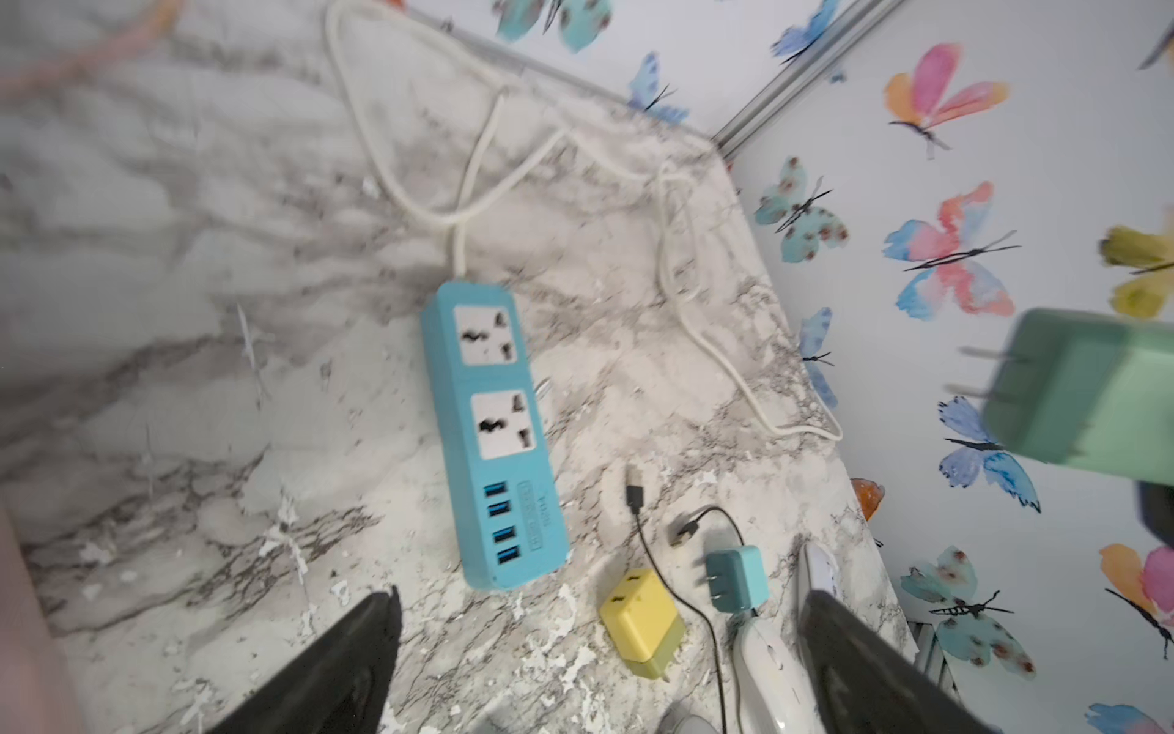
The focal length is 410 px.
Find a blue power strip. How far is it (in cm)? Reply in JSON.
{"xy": [511, 528], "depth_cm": 22.0}
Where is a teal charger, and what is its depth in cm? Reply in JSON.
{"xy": [735, 574], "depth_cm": 32.0}
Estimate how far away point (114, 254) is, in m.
0.175
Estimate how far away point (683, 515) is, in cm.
34.0
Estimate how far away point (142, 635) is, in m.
0.149
